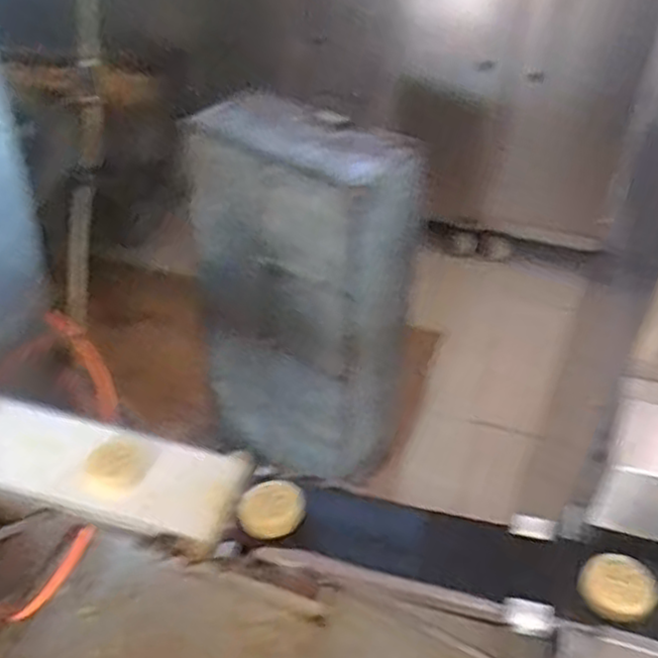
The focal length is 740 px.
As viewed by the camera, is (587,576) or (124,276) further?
(124,276)

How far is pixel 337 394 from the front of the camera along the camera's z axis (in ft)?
5.039

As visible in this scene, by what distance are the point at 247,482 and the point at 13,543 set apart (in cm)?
41.2

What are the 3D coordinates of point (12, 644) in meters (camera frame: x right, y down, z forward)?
(-0.625, 0.623, 1.453)

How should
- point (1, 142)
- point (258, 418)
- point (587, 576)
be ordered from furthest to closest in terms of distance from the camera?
1. point (258, 418)
2. point (1, 142)
3. point (587, 576)

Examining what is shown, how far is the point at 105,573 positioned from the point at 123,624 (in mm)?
126

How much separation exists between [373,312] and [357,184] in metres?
0.271

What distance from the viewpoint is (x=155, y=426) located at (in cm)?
207.7

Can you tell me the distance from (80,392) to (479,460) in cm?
97.2

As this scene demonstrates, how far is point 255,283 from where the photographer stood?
1520 millimetres

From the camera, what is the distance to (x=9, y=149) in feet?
3.527

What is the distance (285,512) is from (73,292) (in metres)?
0.509

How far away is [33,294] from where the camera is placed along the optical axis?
3.898ft

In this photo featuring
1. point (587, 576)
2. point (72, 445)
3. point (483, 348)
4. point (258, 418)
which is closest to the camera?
point (587, 576)

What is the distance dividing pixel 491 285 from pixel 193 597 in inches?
50.61

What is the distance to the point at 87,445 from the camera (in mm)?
953

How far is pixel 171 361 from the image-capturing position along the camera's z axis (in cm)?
205.6

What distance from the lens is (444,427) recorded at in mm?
1965

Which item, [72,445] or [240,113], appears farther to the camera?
[240,113]

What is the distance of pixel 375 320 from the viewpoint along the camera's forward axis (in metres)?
1.440

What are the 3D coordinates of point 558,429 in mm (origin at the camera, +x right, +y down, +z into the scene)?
(464, 203, 1483)

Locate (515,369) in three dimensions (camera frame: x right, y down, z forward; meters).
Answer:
(0.585, 0.128, 2.308)

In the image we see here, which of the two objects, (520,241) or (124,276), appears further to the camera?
(520,241)
